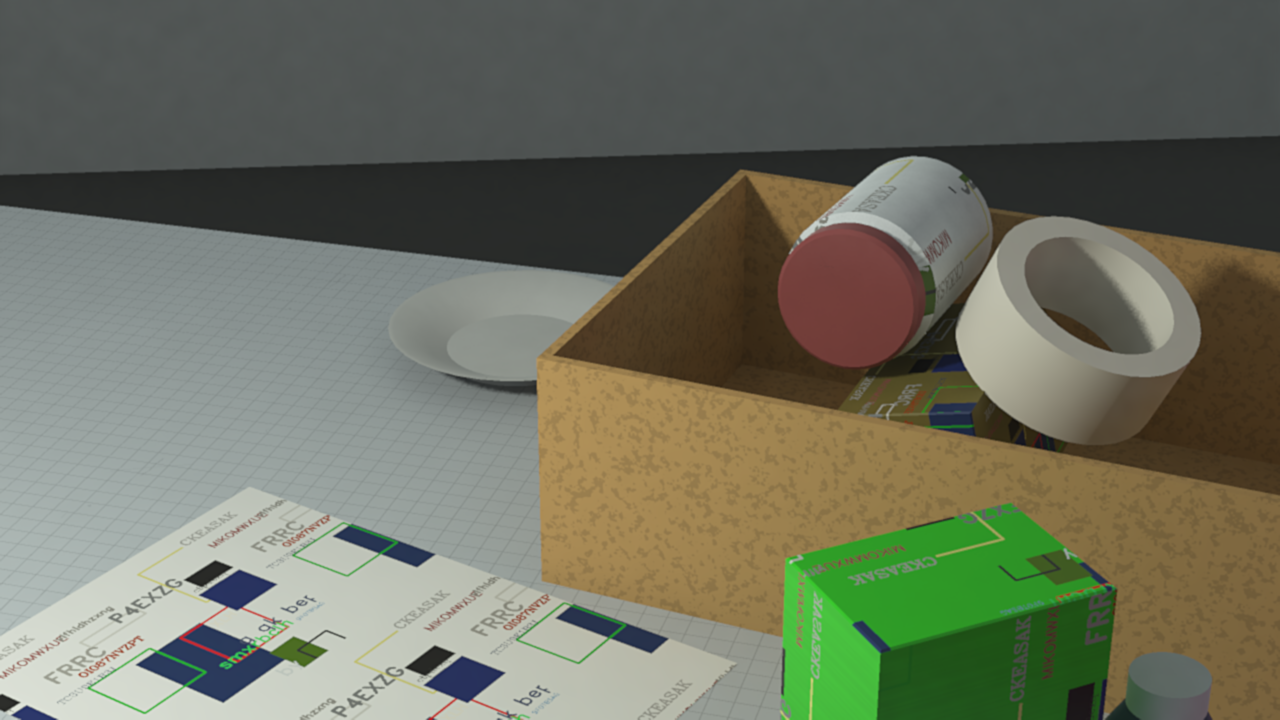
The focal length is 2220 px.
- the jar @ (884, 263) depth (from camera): 104.2 cm
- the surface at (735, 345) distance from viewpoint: 126.1 cm
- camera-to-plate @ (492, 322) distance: 132.6 cm
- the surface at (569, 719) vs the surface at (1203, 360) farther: the surface at (1203, 360)
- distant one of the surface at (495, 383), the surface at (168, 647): the surface at (495, 383)
